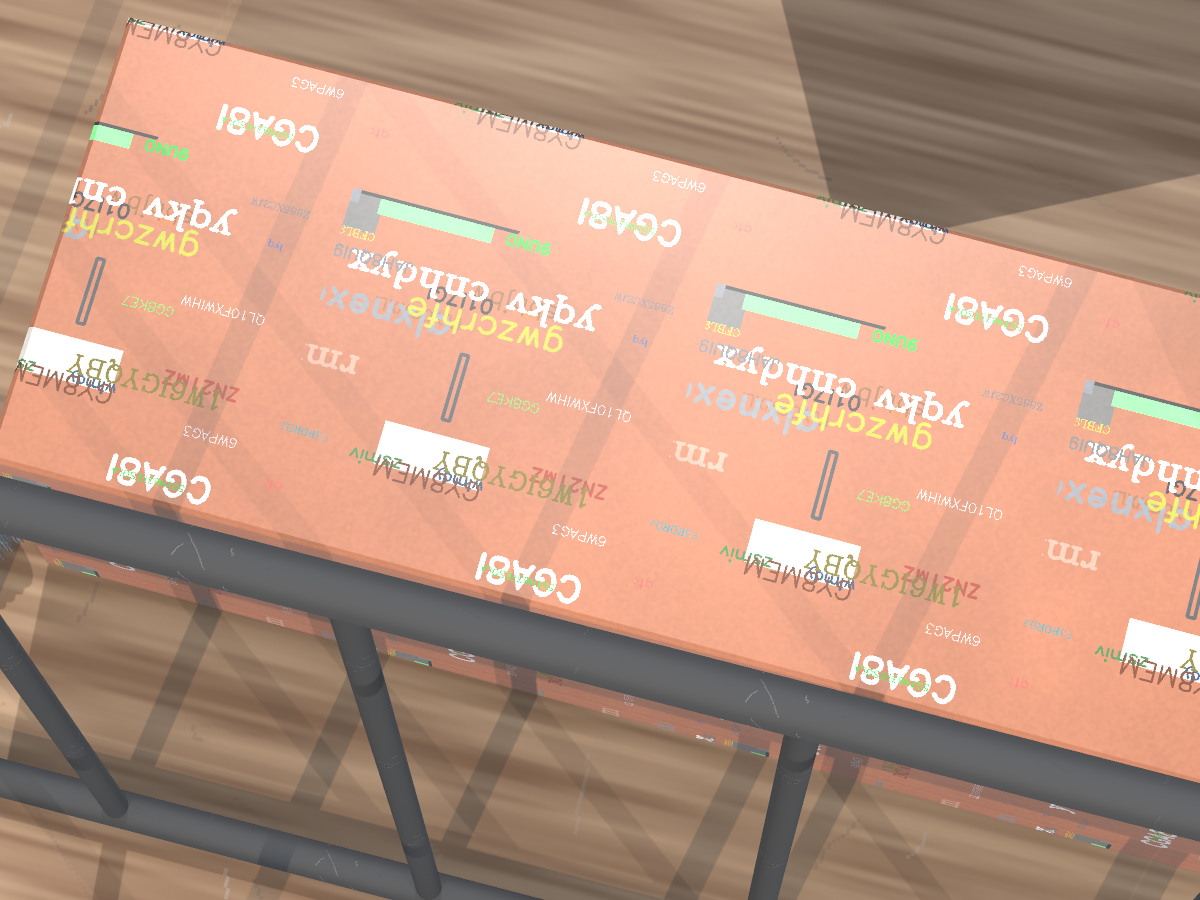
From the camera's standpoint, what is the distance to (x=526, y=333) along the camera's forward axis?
0.589 metres

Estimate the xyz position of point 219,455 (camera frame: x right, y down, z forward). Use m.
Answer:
(-0.055, 0.001, 0.585)

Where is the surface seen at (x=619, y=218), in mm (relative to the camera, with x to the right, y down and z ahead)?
(3, -34, 594)

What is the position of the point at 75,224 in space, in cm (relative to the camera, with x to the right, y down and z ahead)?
(-7.6, -3.3, 59.4)

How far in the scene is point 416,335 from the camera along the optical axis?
58.9cm

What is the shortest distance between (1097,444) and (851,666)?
0.048 m

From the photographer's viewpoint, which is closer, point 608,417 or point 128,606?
point 608,417

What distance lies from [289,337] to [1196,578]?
135 millimetres

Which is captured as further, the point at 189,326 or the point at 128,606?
the point at 128,606

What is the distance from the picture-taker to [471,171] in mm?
596

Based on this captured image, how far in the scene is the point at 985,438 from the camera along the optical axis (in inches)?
23.04

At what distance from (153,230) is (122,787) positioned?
0.098 metres

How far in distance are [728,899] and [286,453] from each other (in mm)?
108

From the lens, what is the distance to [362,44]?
672 millimetres

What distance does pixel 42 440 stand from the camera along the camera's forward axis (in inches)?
23.05

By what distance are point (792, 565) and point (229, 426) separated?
0.273ft

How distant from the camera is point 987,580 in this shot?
1.903 ft

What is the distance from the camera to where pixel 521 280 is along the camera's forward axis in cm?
59.1

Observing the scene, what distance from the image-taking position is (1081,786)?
0.419 meters

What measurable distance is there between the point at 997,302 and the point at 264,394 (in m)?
0.107
